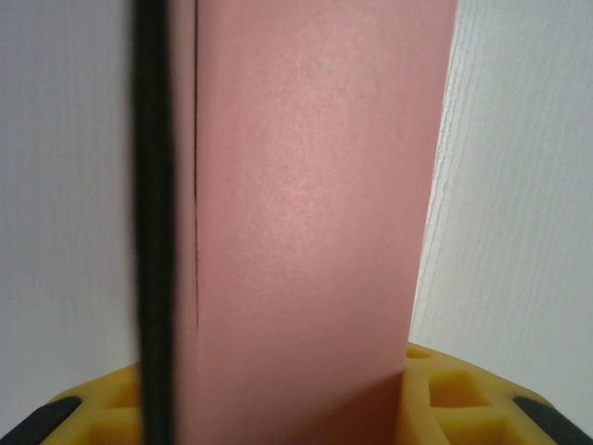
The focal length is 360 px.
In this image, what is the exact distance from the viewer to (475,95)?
0.520 ft

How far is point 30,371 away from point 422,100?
0.620ft

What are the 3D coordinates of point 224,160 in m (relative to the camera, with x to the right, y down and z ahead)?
(-0.011, -0.010, 0.059)

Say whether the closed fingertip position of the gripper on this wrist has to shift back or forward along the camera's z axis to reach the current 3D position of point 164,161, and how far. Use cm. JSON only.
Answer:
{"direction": "forward", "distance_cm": 5.3}

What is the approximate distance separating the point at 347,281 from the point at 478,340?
0.485 ft

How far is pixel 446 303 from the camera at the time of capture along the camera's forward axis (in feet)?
0.570

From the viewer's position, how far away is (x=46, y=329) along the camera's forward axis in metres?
0.157

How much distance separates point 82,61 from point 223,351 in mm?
137

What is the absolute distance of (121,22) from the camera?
0.142 meters

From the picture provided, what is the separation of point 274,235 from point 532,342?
185 millimetres

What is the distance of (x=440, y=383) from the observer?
2.66 inches

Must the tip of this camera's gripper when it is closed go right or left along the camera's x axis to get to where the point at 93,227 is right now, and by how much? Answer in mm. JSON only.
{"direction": "left", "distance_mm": 87}

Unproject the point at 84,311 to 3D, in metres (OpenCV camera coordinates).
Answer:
(-0.091, 0.039, 0.158)

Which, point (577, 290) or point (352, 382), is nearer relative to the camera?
point (352, 382)

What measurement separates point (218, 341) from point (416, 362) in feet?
0.136

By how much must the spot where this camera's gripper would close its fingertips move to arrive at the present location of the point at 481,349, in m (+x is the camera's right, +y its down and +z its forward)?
(0.092, 0.029, 0.088)

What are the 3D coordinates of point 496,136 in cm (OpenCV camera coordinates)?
(9.2, -3.9, 16.3)

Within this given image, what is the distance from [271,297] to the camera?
64mm

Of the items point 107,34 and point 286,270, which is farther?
point 107,34

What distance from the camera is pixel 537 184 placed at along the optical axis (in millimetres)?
171

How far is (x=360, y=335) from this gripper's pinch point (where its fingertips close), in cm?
3.0

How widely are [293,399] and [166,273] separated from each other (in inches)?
4.00

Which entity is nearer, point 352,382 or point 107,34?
point 352,382

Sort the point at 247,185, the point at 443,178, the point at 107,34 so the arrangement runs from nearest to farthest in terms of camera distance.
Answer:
the point at 247,185, the point at 107,34, the point at 443,178

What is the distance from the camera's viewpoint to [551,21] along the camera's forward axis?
0.158m

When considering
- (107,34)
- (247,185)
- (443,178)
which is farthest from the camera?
(443,178)

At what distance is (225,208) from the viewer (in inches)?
2.37
